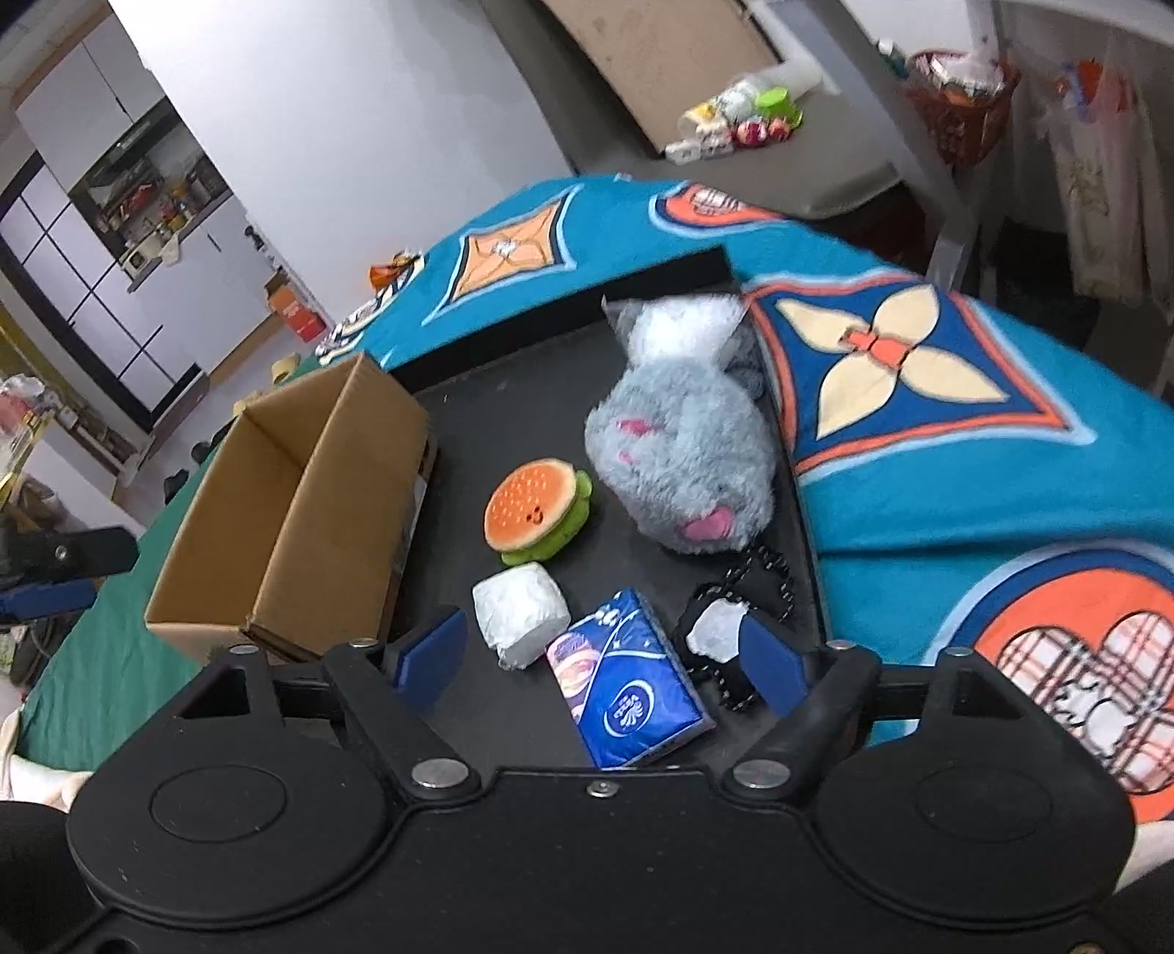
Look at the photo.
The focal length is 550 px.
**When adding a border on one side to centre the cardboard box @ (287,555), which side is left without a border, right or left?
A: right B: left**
A

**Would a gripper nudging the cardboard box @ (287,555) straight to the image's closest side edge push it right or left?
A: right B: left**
B

